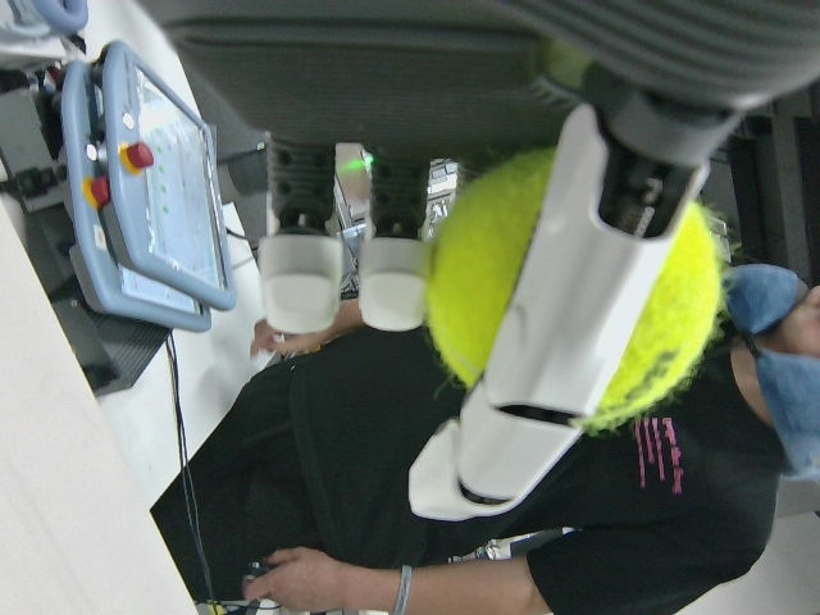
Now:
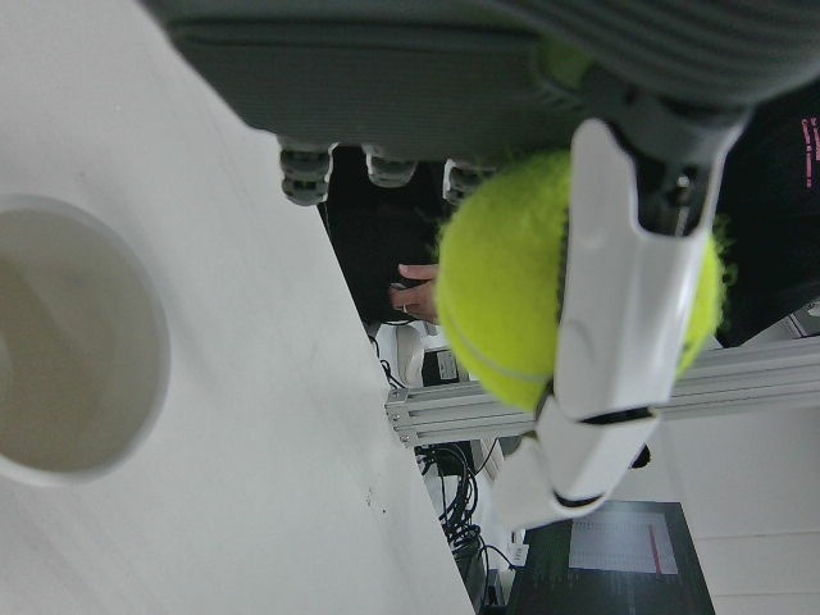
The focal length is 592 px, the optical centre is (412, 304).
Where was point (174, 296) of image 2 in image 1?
out of view
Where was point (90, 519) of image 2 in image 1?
out of view
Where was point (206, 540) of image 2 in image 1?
out of view
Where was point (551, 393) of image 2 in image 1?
on the gripper
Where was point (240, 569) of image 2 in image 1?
out of view
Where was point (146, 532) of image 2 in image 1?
out of view
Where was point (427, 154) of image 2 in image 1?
on the gripper
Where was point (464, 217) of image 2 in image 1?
moved
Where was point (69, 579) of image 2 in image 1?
out of view
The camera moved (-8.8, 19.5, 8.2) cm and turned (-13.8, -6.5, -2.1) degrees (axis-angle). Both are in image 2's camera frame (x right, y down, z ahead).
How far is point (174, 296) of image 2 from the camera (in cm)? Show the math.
In image 1: out of view, so can't triangulate
Depth ≈ 38.9 cm
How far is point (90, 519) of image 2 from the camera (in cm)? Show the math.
In image 1: out of view, so can't triangulate
Depth ≈ 30.2 cm
